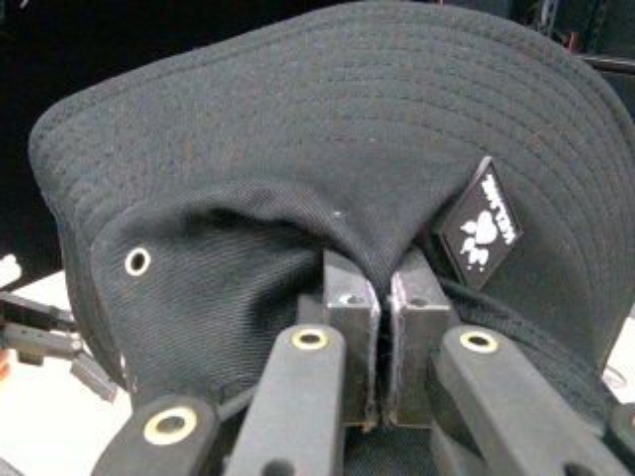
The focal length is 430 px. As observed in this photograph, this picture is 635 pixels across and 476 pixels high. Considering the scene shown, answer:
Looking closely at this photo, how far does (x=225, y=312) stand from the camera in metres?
0.095

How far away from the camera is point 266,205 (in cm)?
9.4

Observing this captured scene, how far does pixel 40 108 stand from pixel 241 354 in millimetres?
1156

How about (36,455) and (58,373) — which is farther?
(58,373)

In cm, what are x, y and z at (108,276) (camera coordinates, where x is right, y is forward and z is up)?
(-5.1, 10.6, -0.9)

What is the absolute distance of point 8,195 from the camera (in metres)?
1.034

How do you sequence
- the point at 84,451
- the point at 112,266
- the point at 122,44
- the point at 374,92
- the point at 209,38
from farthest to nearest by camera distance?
1. the point at 209,38
2. the point at 122,44
3. the point at 84,451
4. the point at 374,92
5. the point at 112,266

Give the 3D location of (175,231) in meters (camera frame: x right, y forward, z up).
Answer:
(-0.033, 0.103, 0.002)

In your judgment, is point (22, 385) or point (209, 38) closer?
point (22, 385)

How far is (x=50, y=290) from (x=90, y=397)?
20.1cm

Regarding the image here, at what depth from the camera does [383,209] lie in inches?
3.88

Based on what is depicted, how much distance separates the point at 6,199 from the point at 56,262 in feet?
0.687

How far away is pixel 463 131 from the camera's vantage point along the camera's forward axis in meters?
0.123

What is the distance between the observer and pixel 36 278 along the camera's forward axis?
1.145 metres

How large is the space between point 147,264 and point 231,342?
3.0 cm

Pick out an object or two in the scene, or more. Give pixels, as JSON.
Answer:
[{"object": "small diamond-shaped black label", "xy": [479, 225]}]

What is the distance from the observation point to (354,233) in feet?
0.306

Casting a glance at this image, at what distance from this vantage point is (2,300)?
0.990 ft
